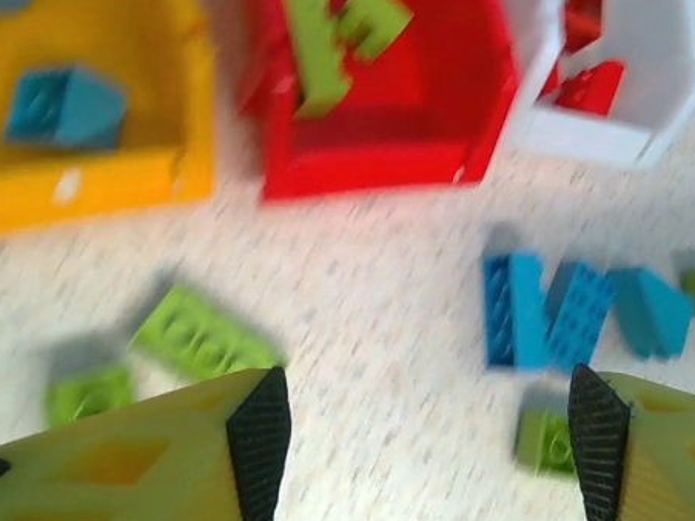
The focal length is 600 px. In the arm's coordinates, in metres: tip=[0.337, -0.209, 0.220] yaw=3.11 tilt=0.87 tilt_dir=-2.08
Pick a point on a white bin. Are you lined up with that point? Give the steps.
White bin: pixel (607, 139)
Where the gripper would land if lowered straight down: (214, 365)
Gap right in the picture ~ 0.209 m
Gap up in the picture ~ 0.131 m
Picture right, in the arm's axes = (cos(yaw), sin(yaw)) = (cos(3.11), sin(3.11)) = (-1.000, 0.032)
Picture up, in the arm's axes = (-sin(yaw), cos(yaw)) = (-0.032, -1.000)
Move = gap right * picture right + gap up * picture up = 0.209 * (-1.000, 0.032) + 0.131 * (-0.032, -1.000) = (-0.213, -0.124) m
New position = tip + move = (0.337, -0.209) + (-0.213, -0.124) = (0.124, -0.333) m
Length of the move = sqrt((-0.213)**2 + (-0.124)**2) = 0.246 m
Lined up (within 0.02 m)? 0.246 >= 0.02, so no
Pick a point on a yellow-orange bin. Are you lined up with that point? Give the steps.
Yellow-orange bin: pixel (70, 187)
Where the gripper would land if lowered straight down: (214, 365)
Gap right in the picture ~ -0.065 m
Gap up in the picture ~ 0.067 m
Picture right, in the arm's axes = (cos(yaw), sin(yaw)) = (cos(3.11), sin(3.11)) = (-1.000, 0.032)
Picture up, in the arm's axes = (-sin(yaw), cos(yaw)) = (-0.032, -1.000)
Move = gap right * picture right + gap up * picture up = -0.065 * (-1.000, 0.032) + 0.067 * (-0.032, -1.000) = (0.063, -0.069) m
New position = tip + move = (0.337, -0.209) + (0.063, -0.069) = (0.400, -0.278) m
Length of the move = sqrt(0.063**2 + (-0.069)**2) = 0.093 m
Lined up (within 0.02 m)? 0.093 >= 0.02, so no
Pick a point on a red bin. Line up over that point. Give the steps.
Red bin: pixel (378, 167)
Where the gripper would land if lowered straight down: (214, 365)
Gap right in the picture ~ 0.061 m
Gap up in the picture ~ 0.093 m
Picture right, in the arm's axes = (cos(yaw), sin(yaw)) = (cos(3.11), sin(3.11)) = (-1.000, 0.032)
Picture up, in the arm's axes = (-sin(yaw), cos(yaw)) = (-0.032, -1.000)
Move = gap right * picture right + gap up * picture up = 0.061 * (-1.000, 0.032) + 0.093 * (-0.032, -1.000) = (-0.064, -0.091) m
New position = tip + move = (0.337, -0.209) + (-0.064, -0.091) = (0.273, -0.300) m
Length of the move = sqrt((-0.064)**2 + (-0.091)**2) = 0.111 m
Lined up before moving (within 0.02 m)? 0.111 >= 0.02, so no
